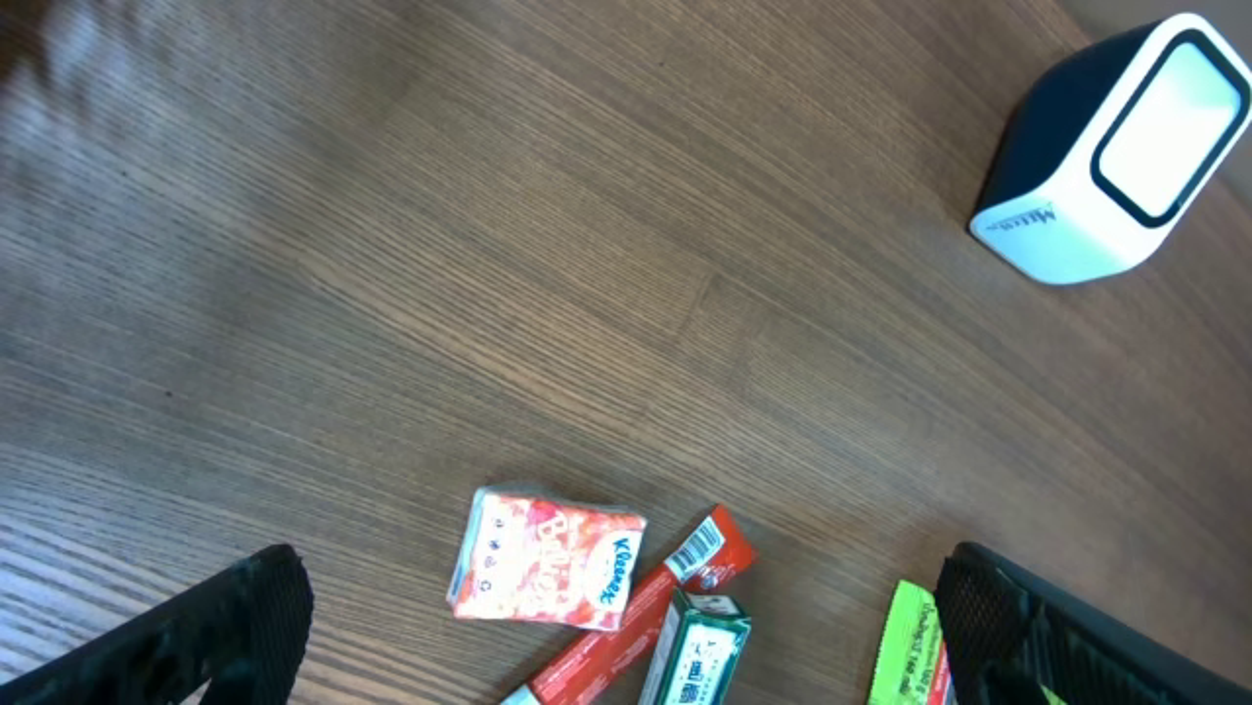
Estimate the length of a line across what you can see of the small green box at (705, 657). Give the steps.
Physical span ≈ 3.6 cm
Edges: (658, 641), (734, 667)
Apparent span = √((734 − 658)² + (667 − 641)²) = 80 px
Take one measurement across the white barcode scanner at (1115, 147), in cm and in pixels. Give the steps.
Physical span ≈ 10.5 cm
Edges: (1033, 87), (1190, 203)
Apparent span = √((1190 − 1033)² + (203 − 87)²) = 195 px
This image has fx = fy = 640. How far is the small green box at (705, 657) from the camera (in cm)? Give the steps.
Distance = focal length × physical span / apparent span = 640 × 3.6 / 80 = 28.8 cm
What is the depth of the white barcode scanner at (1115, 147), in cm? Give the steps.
Distance = focal length × physical span / apparent span = 640 × 10.5 / 195 = 34.5 cm
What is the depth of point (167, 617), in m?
0.070
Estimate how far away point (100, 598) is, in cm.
23.2
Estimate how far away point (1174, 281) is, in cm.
45.4
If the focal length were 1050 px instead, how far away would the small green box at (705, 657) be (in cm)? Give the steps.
Distance = focal length × physical span / apparent span = 1050 × 3.6 / 80 = 47.2 cm
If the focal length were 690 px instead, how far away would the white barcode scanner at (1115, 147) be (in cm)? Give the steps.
Distance = focal length × physical span / apparent span = 690 × 10.5 / 195 = 37.2 cm
